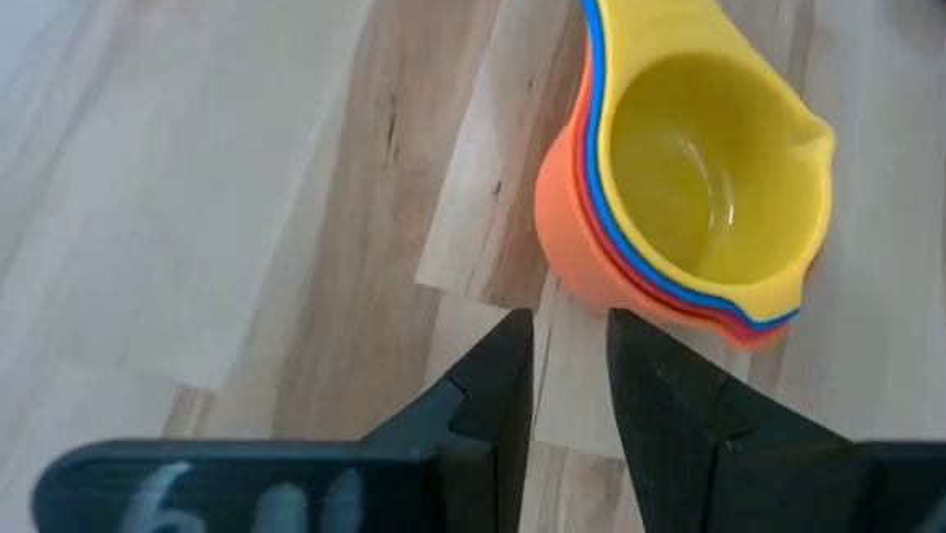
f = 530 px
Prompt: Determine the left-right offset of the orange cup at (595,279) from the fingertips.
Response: Right 0.9cm.

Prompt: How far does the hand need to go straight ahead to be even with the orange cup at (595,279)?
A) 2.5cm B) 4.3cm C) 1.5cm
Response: B)

